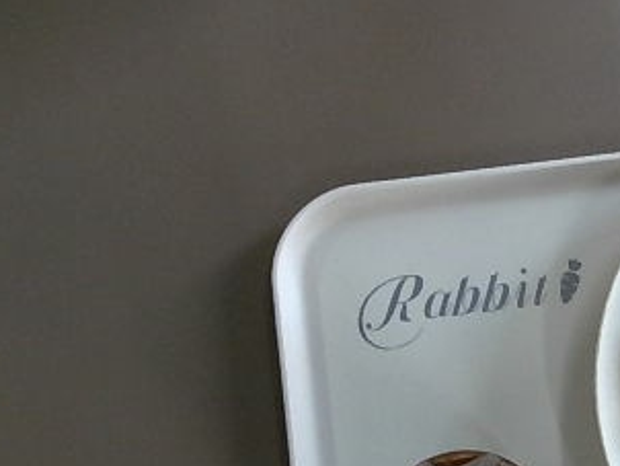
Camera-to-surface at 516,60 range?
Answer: 372 mm
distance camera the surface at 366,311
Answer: 366 mm
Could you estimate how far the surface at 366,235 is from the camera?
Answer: 370 mm
